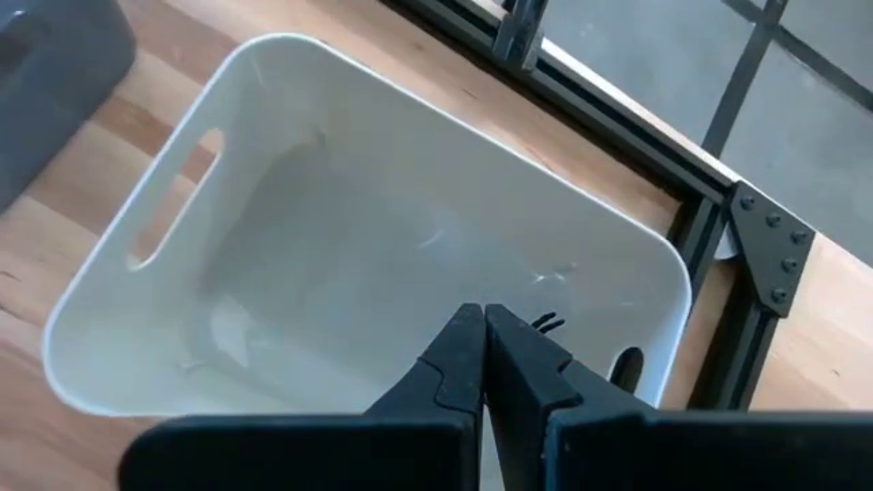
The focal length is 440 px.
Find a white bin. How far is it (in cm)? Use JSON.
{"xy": [368, 218], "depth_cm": 23.3}
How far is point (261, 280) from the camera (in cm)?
21.7
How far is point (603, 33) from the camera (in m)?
1.34
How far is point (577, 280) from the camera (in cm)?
24.5
